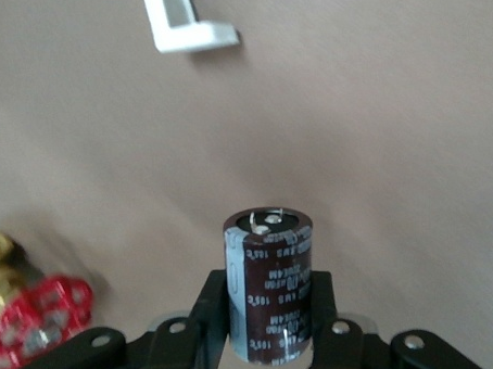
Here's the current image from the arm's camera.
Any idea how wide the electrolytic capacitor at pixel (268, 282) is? 2.7 centimeters.
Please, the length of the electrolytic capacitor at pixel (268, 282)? 5.2 centimeters.
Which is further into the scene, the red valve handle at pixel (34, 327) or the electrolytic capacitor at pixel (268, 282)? The red valve handle.
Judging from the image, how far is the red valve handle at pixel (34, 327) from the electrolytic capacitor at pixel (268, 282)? 12.2 centimeters.
